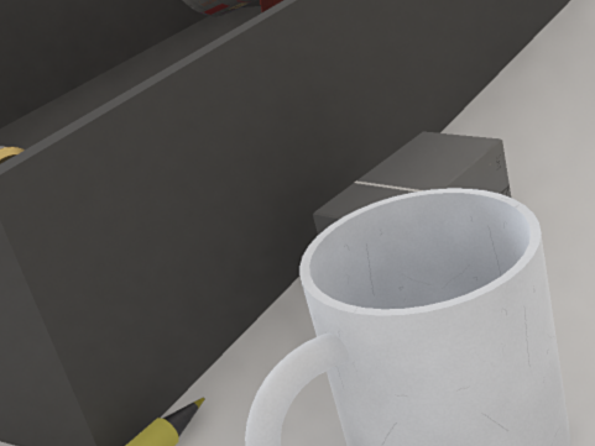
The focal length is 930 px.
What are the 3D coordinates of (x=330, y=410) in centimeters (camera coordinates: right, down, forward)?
(1.3, 7.1, 35.1)

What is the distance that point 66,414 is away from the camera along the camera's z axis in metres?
0.348

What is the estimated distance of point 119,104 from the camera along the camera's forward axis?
0.344m

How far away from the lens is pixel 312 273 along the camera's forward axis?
0.947ft

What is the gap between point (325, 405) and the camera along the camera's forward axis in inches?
13.95

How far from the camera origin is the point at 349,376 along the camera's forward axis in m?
0.273

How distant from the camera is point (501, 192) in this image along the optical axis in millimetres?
419

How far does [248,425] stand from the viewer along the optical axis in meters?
0.260

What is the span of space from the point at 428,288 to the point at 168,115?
4.83 inches

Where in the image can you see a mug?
(428,373)

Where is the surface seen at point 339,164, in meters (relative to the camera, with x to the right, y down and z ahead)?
(0.021, -0.029, 0.469)

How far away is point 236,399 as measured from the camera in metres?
0.372
